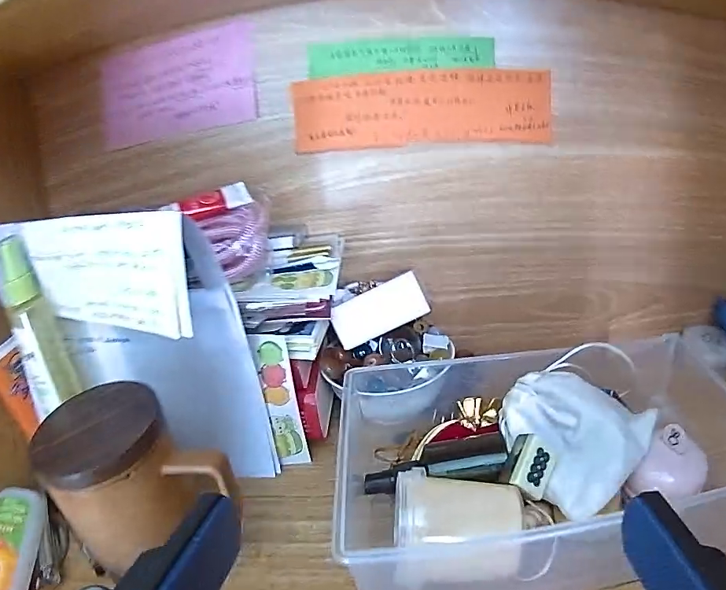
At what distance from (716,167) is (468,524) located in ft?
1.289

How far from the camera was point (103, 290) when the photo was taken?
0.267 meters

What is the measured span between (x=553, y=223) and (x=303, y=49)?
257 millimetres

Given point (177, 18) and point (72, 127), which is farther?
point (72, 127)

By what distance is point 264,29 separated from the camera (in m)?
0.347

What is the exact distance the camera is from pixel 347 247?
1.377ft

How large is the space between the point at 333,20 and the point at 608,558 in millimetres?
412

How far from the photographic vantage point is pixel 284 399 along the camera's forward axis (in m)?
0.338

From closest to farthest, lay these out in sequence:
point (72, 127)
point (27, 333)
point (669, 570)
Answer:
point (669, 570), point (27, 333), point (72, 127)

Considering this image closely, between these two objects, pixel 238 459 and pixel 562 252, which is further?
pixel 562 252

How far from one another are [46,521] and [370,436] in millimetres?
275

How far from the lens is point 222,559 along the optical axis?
9.3 cm

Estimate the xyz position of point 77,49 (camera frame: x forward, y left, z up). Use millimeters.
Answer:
(328, 253, 219)

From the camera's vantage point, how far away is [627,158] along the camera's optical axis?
0.369m

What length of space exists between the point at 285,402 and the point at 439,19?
315 millimetres

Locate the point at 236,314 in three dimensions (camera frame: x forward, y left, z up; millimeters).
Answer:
(301, 81, -11)

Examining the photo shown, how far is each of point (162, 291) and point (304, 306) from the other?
0.100 m

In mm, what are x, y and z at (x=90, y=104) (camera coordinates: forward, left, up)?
(372, 254, 182)

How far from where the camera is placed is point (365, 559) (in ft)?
0.623

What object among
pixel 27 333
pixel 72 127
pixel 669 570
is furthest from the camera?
pixel 72 127

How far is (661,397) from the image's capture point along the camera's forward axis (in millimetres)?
332

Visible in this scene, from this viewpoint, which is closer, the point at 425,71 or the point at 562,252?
the point at 425,71

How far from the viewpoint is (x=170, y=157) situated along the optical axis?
0.394 meters
